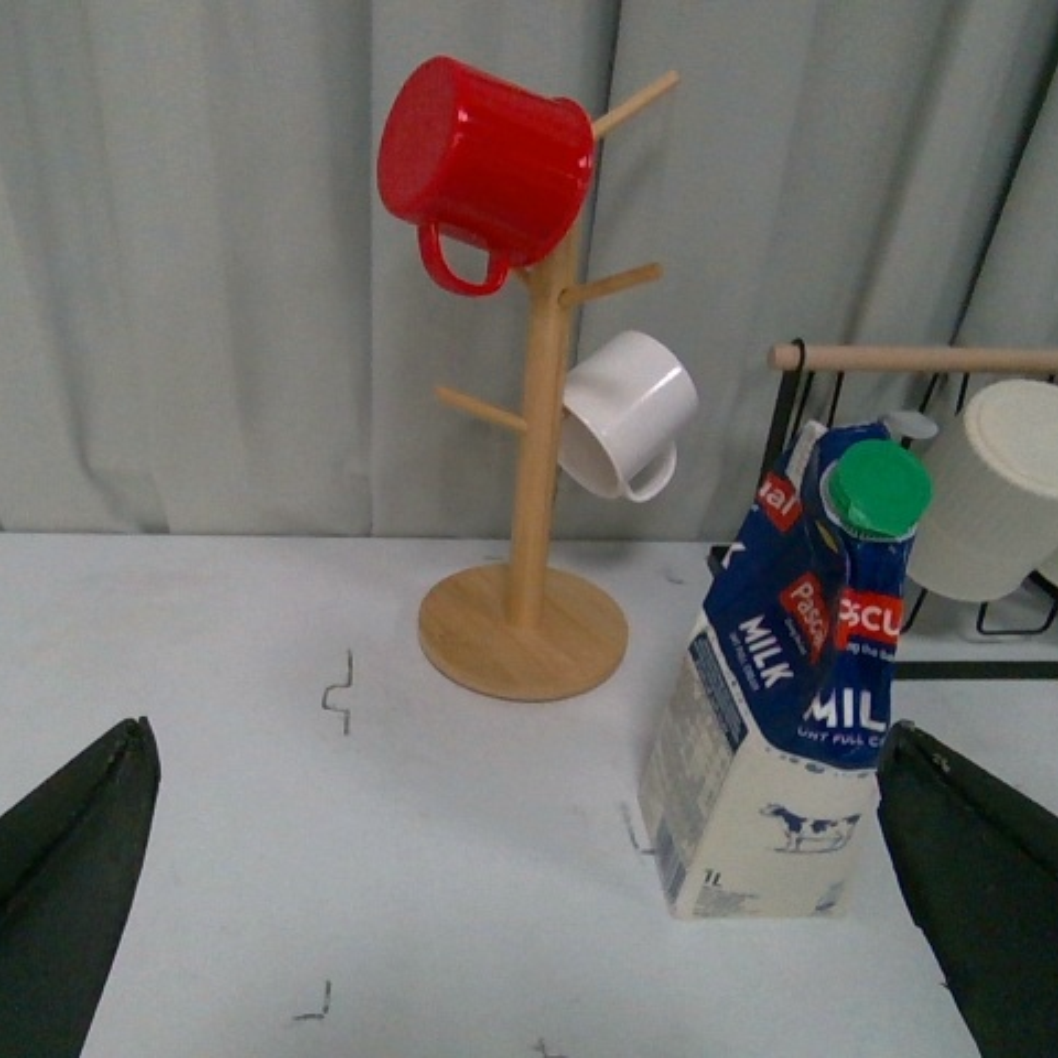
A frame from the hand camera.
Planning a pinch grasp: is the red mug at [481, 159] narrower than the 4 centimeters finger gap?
No.
